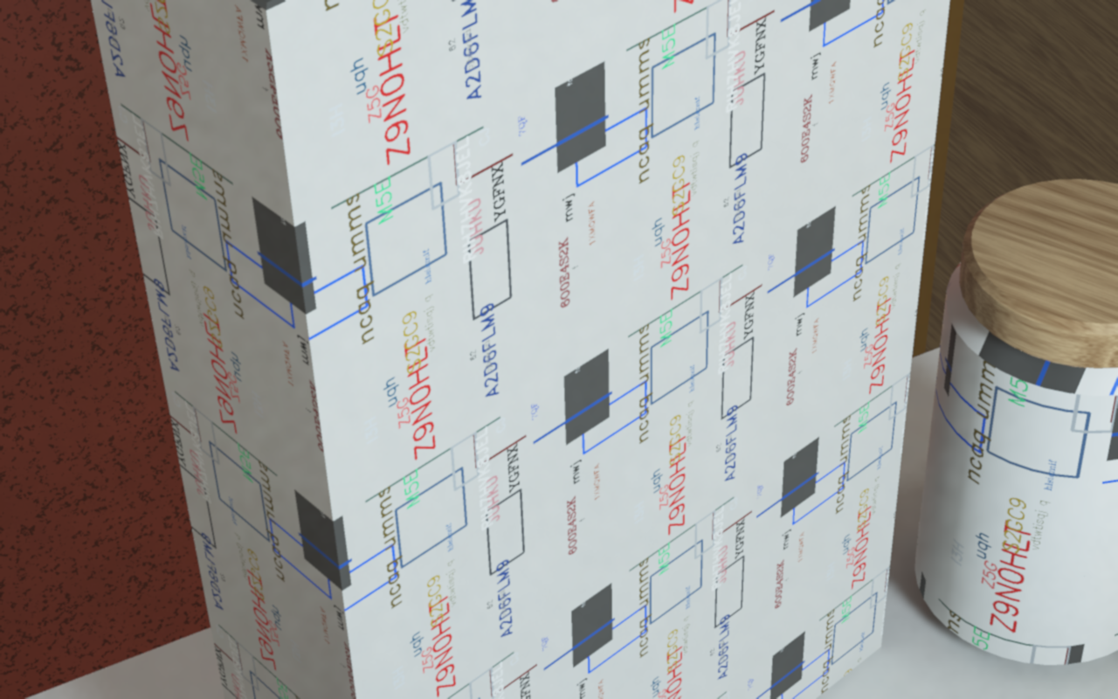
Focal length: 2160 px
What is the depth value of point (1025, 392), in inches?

22.1 inches.

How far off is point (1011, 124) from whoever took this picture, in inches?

96.1 inches.

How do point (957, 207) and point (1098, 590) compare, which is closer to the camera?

Point (1098, 590).

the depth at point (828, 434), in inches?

21.7 inches.

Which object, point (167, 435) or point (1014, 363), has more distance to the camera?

Point (167, 435).

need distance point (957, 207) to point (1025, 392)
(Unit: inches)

70.7 inches.

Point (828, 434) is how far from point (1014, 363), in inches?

2.1 inches.

